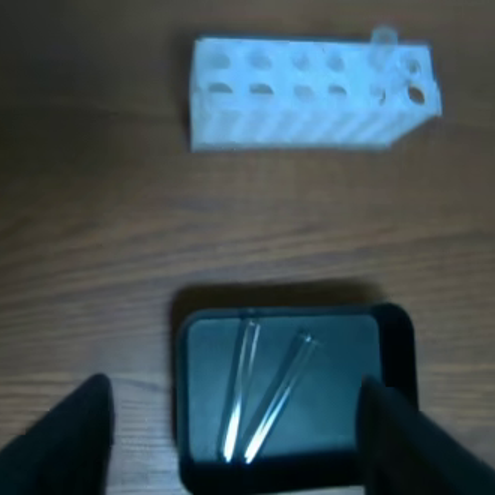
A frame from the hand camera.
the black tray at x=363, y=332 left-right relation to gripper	right
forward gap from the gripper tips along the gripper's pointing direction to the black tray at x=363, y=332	26.0 centimeters
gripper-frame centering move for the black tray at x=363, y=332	10.4 centimeters right, 18.8 centimeters down
